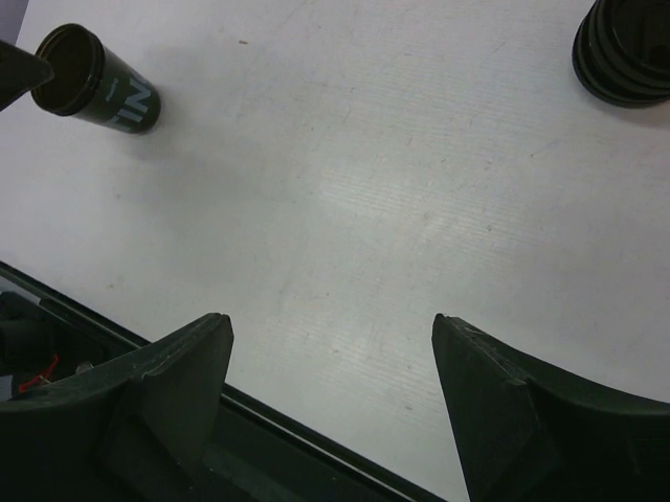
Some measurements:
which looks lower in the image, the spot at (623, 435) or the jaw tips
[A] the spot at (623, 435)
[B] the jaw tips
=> [A] the spot at (623, 435)
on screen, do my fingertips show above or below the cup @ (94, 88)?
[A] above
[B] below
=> [B] below
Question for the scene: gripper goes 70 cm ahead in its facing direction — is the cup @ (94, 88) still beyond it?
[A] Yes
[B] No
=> [B] No
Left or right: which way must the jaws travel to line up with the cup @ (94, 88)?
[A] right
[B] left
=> [B] left
